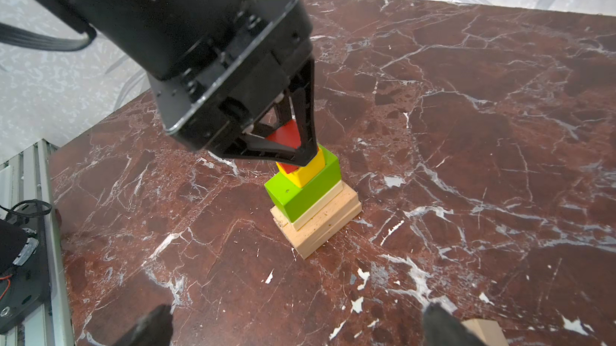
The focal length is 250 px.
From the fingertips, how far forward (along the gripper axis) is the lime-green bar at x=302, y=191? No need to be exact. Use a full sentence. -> The axial distance from the jaws to the lime-green bar at x=302, y=191 is 12 centimeters.
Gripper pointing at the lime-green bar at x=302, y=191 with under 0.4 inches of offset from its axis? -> No
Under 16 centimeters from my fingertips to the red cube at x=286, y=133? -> Yes
